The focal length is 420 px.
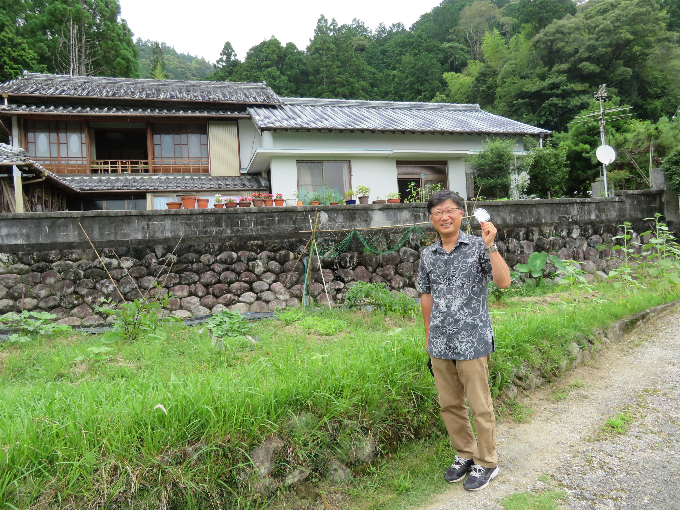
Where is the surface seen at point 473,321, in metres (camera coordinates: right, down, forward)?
(0.84, 0.42, 2.62)

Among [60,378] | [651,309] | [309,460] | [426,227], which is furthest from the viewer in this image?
[426,227]

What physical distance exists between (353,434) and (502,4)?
4836 cm

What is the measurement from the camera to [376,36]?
124ft

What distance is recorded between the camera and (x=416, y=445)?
10.5ft

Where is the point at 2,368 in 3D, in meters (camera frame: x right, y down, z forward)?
(-3.68, 1.23, 4.54)

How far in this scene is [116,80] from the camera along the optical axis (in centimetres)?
1502

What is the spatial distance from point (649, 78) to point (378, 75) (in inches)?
627

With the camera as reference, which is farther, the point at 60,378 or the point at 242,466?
the point at 60,378

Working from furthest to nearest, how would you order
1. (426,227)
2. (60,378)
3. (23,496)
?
(426,227) > (60,378) > (23,496)

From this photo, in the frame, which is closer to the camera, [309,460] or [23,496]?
[23,496]

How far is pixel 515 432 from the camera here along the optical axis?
345 cm

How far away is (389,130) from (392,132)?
0.97 feet

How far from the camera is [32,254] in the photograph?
7.15m

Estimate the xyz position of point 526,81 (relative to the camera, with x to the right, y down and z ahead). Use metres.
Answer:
(10.27, -9.54, 22.89)

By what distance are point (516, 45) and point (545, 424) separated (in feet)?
97.0

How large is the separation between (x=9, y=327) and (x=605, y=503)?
7280 mm

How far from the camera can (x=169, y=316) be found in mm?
5848

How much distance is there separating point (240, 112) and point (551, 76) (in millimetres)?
17886

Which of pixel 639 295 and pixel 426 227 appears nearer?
pixel 639 295

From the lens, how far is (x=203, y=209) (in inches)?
306

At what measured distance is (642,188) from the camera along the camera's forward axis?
13305 millimetres

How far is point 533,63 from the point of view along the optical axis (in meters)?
24.2
